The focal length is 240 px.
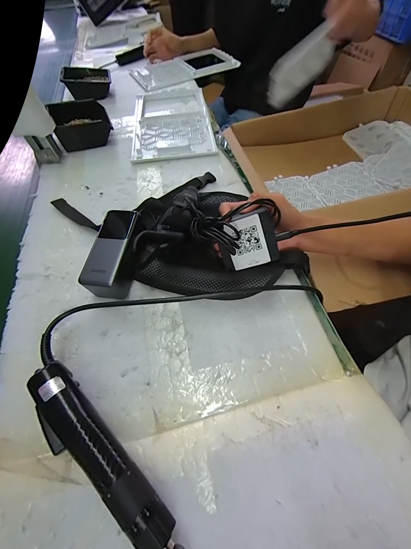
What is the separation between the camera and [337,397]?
0.26 meters

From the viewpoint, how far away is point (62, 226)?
1.446 feet

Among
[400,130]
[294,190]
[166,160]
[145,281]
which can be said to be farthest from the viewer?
[400,130]

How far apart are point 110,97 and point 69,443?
3.039 feet

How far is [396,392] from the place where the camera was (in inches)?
15.00

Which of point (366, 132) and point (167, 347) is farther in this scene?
point (366, 132)

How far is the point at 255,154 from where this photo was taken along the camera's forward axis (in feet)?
2.42

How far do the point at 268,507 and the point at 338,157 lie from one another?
0.90m

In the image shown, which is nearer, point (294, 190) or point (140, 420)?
point (140, 420)

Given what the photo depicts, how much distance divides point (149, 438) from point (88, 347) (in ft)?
0.47

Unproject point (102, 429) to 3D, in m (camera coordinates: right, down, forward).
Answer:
(-0.106, 0.159, 0.245)

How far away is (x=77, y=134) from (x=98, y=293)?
426mm

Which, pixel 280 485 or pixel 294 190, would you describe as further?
pixel 294 190

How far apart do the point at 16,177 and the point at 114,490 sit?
2.396 feet

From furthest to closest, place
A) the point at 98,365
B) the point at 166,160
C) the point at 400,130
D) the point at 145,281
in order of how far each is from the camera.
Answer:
1. the point at 400,130
2. the point at 166,160
3. the point at 145,281
4. the point at 98,365

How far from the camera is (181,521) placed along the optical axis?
22.5cm

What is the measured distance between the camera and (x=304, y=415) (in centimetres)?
25.8

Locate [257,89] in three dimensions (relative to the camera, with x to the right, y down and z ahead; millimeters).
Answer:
(204, -721, 932)

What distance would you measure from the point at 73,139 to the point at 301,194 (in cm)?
56.6

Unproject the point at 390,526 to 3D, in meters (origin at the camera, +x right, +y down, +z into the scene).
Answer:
(0.167, 0.228, 0.216)

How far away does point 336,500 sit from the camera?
0.23m

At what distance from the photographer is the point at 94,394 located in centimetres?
29.3

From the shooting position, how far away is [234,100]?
3.329ft
